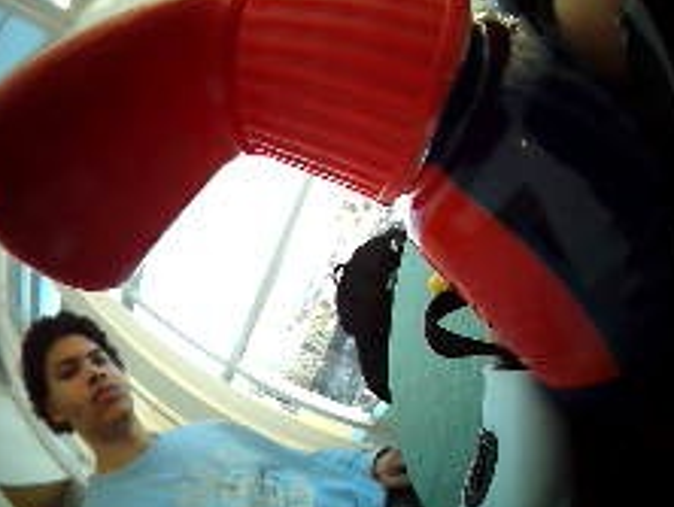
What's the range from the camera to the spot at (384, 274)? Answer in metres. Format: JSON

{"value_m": 0.848}

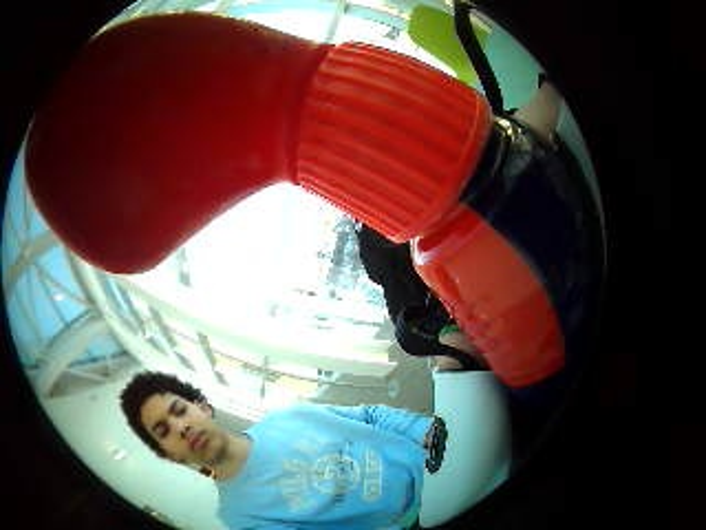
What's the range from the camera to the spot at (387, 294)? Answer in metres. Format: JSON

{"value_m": 0.609}

